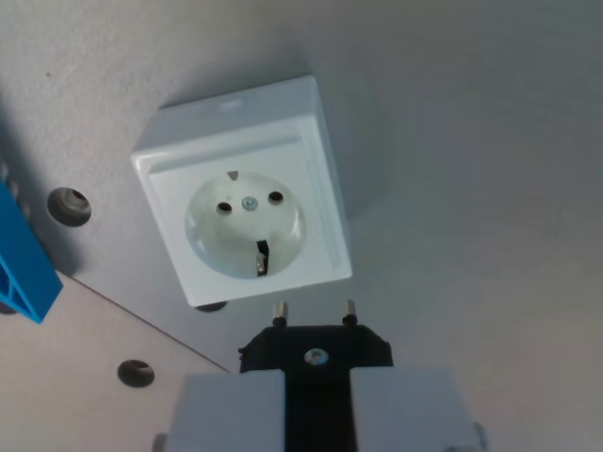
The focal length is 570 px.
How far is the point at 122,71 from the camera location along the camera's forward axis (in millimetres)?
219

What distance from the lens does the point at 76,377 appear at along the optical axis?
0.934ft

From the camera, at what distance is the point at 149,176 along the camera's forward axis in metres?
0.184

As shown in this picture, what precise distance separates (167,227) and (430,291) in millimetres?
126

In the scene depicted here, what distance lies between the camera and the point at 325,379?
109 mm

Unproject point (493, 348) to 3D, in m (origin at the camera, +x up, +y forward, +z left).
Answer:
(-0.059, 0.275, -0.090)

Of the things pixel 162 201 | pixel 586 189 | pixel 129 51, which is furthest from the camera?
pixel 586 189

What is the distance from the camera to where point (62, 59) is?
0.218m

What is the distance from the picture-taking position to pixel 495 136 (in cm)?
22.7

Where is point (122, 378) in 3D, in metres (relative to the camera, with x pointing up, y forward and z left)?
(-0.075, 0.285, 0.089)

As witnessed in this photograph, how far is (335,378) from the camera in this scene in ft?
0.359

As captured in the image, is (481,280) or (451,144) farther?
(481,280)

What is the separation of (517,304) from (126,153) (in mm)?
182

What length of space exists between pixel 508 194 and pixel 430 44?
0.070 meters

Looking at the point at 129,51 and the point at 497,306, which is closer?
the point at 129,51

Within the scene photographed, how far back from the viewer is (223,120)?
0.633 feet

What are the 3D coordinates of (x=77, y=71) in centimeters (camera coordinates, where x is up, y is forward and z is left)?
(5.8, 21.9, 8.4)

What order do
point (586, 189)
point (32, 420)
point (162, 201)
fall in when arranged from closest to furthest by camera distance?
point (162, 201)
point (586, 189)
point (32, 420)

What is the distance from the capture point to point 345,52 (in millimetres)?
214

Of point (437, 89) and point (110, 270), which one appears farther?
point (110, 270)

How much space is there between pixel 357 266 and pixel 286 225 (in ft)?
0.197

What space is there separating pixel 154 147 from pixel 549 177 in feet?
0.508

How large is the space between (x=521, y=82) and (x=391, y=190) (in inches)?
2.47
